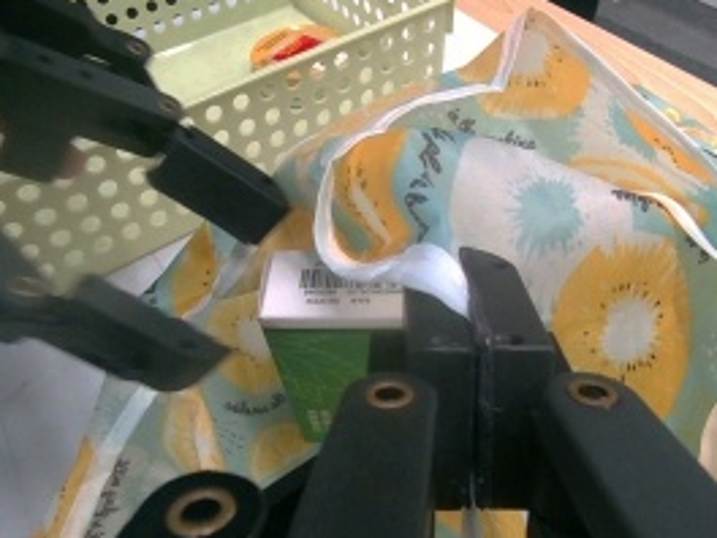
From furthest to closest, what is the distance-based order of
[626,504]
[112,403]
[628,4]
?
1. [628,4]
2. [112,403]
3. [626,504]

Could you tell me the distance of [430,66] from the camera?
36.4 cm

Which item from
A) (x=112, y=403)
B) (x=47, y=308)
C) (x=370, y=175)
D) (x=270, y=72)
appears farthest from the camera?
(x=270, y=72)

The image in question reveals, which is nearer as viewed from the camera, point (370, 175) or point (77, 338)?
point (77, 338)

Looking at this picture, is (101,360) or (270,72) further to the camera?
(270,72)

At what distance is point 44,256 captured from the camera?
298 millimetres

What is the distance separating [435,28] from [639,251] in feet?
0.753

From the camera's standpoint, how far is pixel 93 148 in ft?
0.889

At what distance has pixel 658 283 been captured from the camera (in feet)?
0.535

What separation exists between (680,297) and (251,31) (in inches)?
16.08

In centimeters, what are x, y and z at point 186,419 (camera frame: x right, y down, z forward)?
(-6.3, 5.6, 22.4)

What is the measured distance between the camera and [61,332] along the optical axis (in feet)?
0.443

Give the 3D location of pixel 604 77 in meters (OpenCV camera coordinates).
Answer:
(0.079, -0.061, 0.183)

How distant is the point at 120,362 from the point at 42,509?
15.2 centimetres

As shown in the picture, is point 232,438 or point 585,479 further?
point 232,438

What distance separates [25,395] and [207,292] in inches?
5.15

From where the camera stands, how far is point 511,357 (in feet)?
0.261

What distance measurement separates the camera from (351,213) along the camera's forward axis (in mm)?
166

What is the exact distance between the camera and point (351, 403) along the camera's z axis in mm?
71

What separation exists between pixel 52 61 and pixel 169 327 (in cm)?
8.2

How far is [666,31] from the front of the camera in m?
1.556

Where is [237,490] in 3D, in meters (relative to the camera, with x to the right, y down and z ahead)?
(-0.012, 0.023, 0.062)

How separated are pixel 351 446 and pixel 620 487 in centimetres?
2.8
